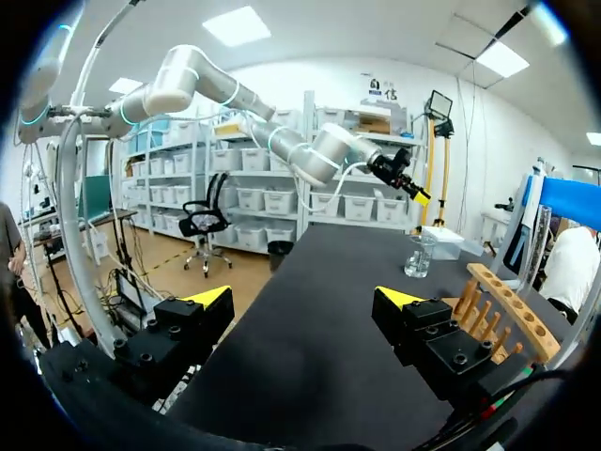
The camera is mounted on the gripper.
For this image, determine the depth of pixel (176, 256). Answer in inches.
around 79 inches

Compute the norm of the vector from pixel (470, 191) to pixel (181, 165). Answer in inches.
around 150 inches

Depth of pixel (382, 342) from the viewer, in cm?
around 21 centimetres

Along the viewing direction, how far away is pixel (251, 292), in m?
around 1.52 metres

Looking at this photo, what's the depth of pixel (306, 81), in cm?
around 210 centimetres

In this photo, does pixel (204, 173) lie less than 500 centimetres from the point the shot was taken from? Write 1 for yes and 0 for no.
1

